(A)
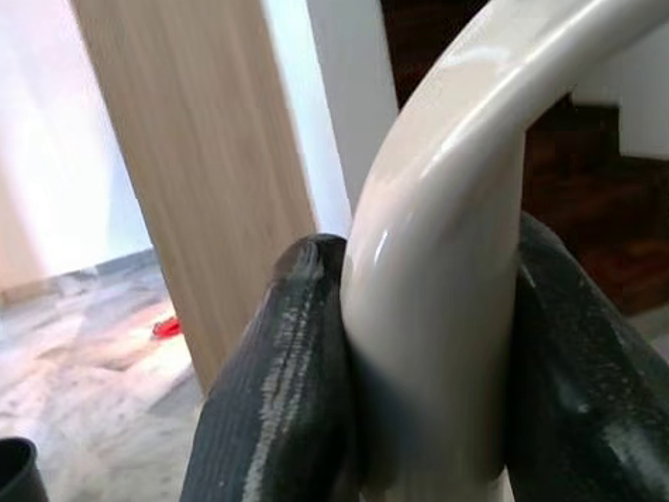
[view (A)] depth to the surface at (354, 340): 0.07 m
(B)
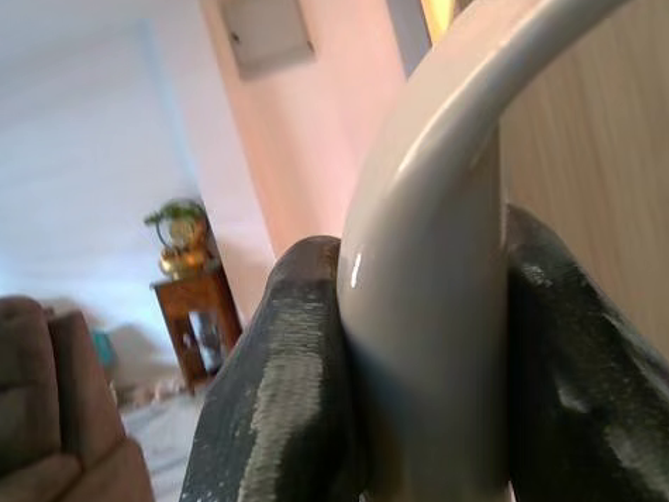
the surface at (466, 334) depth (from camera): 0.06 m
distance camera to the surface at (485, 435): 0.07 m
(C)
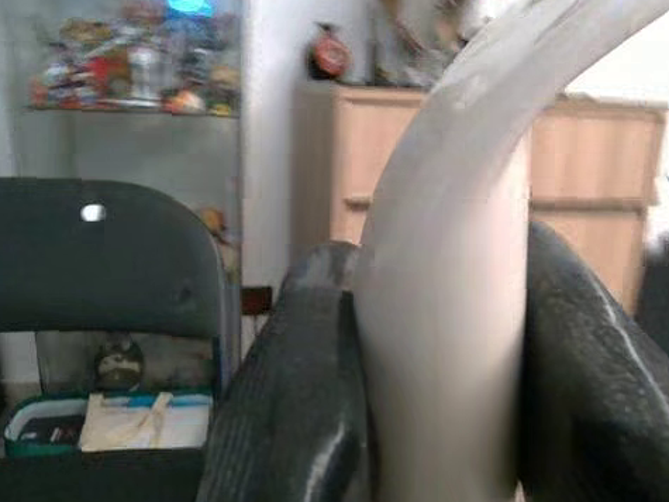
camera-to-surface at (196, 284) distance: 0.64 m
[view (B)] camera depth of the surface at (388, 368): 0.07 m
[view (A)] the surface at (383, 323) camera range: 0.06 m
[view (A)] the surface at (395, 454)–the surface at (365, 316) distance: 0.02 m
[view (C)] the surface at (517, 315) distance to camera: 0.06 m
